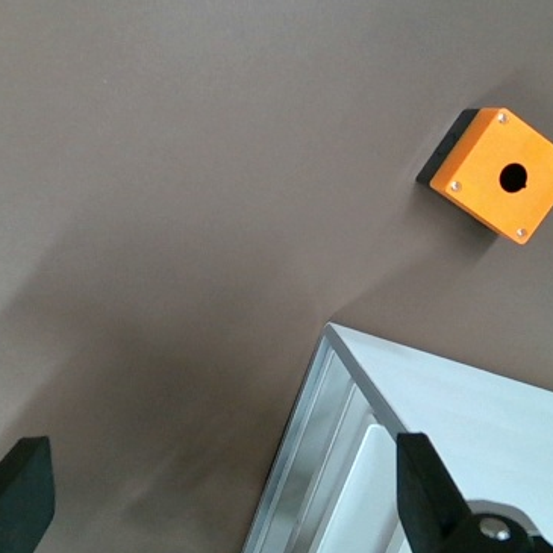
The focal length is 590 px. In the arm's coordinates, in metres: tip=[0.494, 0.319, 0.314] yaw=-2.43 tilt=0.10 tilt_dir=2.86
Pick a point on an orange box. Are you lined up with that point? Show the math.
Orange box: pixel (503, 173)
Where the gripper would land: (221, 228)
Error right in the image ≈ 0.207 m
Error up in the image ≈ 0.046 m
Image right, in the arm's axes = (cos(yaw), sin(yaw)) = (cos(-2.43), sin(-2.43)) = (-0.757, -0.653)
Image up, in the arm's axes = (-sin(yaw), cos(yaw)) = (0.653, -0.757)
Move = error right × image right + error up × image up = 0.207 × (-0.757, -0.653) + 0.046 × (0.653, -0.757) = (-0.127, -0.170) m
New position = tip + move = (0.494, 0.319) + (-0.127, -0.170) = (0.367, 0.149) m
Length of the move = √((-0.127)² + (-0.170)²) = 0.212 m
Lined up (within 0.02 m)? 0.212 ≥ 0.02, so no
